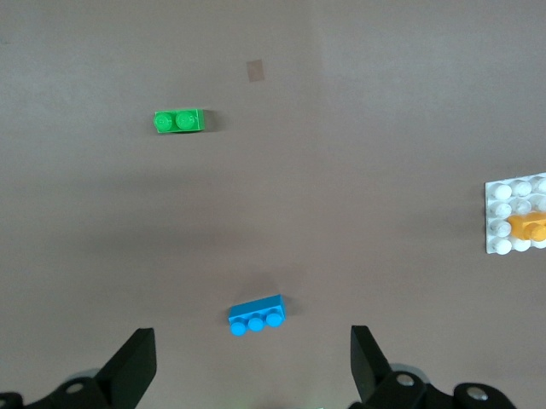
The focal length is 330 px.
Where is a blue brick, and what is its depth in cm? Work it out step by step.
Pixel: (257, 314)
Edges: (230, 322), (284, 308)
Size in the image = √((284 − 230)² + (322 − 308)²) = 56 px
Physical size ≈ 9.7 cm
Distance = focal length × physical size / size in the image = 330 × 9.7 / 56 = 57.2 cm
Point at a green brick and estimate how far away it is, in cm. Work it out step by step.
Pixel: (184, 119)
Edges: (153, 122), (203, 119)
Size in the image = √((203 − 153)² + (122 − 119)²) = 50 px
Physical size ≈ 6.9 cm
Distance = focal length × physical size / size in the image = 330 × 6.9 / 50 = 45.5 cm
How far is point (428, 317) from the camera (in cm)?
60.5
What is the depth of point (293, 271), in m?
0.581
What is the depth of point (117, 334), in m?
0.616
